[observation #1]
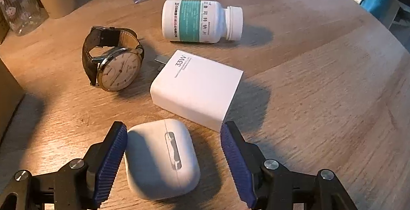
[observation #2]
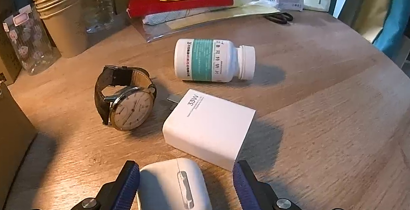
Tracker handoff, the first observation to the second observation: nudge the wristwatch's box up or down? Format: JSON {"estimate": "down"}
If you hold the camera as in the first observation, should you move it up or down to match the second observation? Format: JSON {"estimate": "up"}
